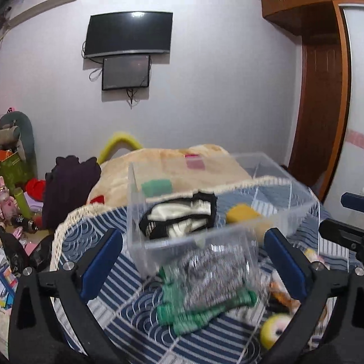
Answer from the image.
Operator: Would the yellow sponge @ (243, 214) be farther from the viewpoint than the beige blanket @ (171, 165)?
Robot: No
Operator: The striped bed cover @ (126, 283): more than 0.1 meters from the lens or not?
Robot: Yes
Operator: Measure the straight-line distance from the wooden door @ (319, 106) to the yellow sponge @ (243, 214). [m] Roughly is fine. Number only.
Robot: 2.12
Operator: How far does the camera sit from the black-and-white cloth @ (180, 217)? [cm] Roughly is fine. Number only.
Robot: 21
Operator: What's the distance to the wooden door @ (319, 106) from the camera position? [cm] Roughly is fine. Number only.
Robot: 139
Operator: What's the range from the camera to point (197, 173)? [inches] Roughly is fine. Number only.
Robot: 12
